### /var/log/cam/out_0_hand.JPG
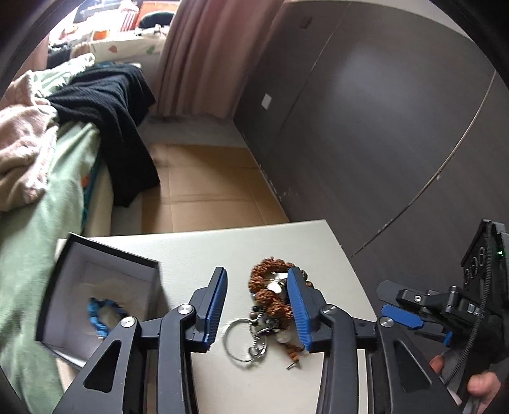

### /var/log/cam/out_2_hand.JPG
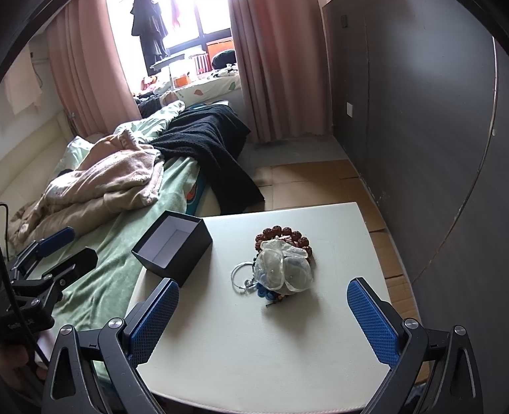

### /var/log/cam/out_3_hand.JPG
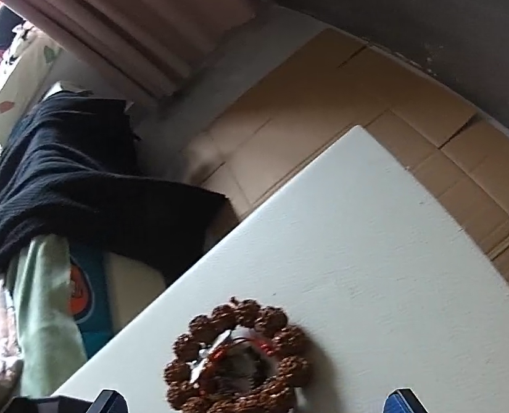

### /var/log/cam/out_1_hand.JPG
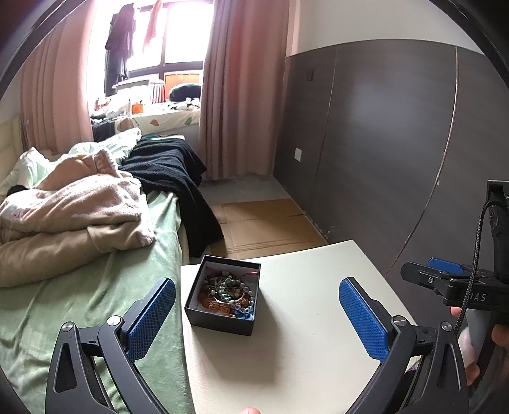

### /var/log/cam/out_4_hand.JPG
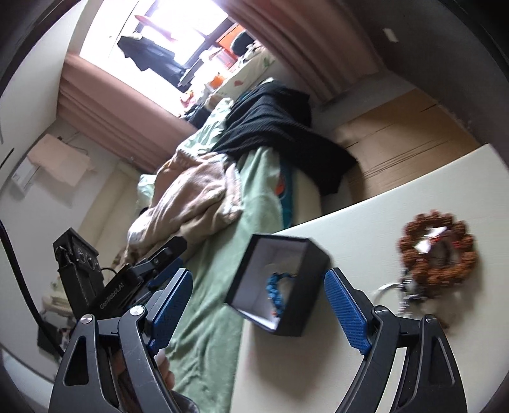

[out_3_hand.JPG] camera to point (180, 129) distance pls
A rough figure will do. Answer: 140 centimetres
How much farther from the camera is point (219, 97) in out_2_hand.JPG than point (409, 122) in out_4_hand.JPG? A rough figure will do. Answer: 86 centimetres
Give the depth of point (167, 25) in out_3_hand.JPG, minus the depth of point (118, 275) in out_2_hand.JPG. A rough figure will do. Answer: 100 centimetres
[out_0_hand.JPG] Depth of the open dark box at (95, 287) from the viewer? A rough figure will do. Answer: 14 centimetres
